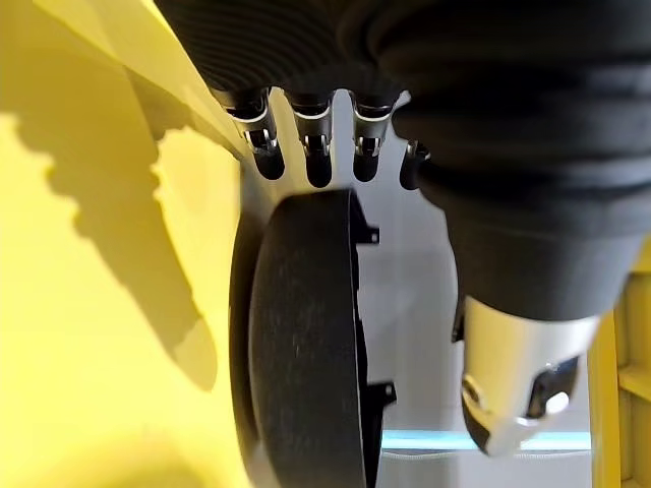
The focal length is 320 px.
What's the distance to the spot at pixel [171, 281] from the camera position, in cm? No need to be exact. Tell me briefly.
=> From the lens, the spot at pixel [171, 281] is about 11 cm away.
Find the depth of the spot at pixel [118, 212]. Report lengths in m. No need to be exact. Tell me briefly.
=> The spot at pixel [118, 212] lies at roughly 0.09 m from the camera.
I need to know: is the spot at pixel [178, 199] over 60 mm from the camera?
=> yes
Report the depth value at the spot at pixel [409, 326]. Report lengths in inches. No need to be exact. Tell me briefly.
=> The spot at pixel [409, 326] sits 30 in from the camera.
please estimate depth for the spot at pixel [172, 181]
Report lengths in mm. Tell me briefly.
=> The spot at pixel [172, 181] lies at roughly 111 mm from the camera.
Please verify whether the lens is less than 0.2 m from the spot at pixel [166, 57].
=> yes
